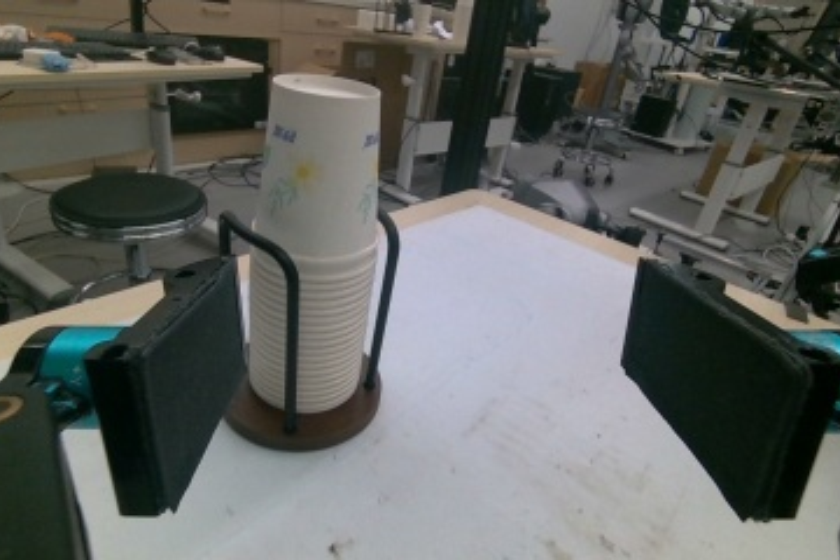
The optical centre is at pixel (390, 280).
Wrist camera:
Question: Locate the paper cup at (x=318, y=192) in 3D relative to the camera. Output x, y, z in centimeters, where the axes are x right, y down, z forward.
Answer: -3.4, -4.2, 24.2

